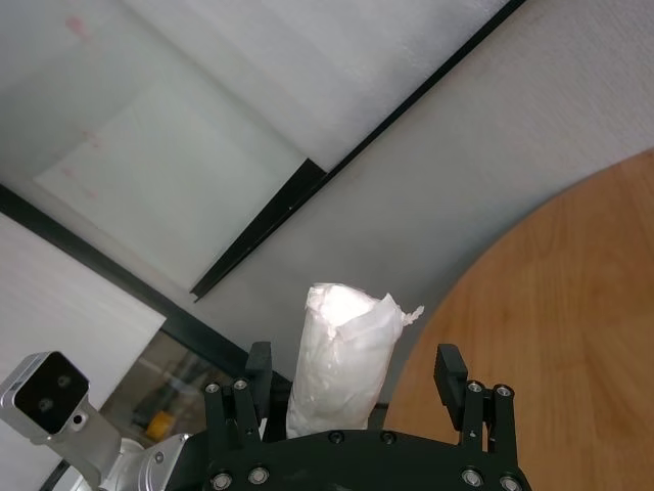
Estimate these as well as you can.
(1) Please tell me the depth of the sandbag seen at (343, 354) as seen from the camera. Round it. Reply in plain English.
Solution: The sandbag seen at (343, 354) has a depth from the camera of 18 centimetres.
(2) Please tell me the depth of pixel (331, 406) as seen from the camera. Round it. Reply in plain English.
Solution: Pixel (331, 406) has a depth from the camera of 18 centimetres.
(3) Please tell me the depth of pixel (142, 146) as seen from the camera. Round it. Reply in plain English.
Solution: Pixel (142, 146) has a depth from the camera of 102 centimetres.
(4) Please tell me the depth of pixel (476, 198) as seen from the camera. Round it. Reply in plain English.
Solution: Pixel (476, 198) has a depth from the camera of 66 centimetres.
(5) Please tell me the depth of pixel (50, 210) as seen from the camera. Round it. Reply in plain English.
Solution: Pixel (50, 210) has a depth from the camera of 191 centimetres.
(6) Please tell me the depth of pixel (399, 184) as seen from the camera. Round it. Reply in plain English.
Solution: Pixel (399, 184) has a depth from the camera of 72 centimetres.
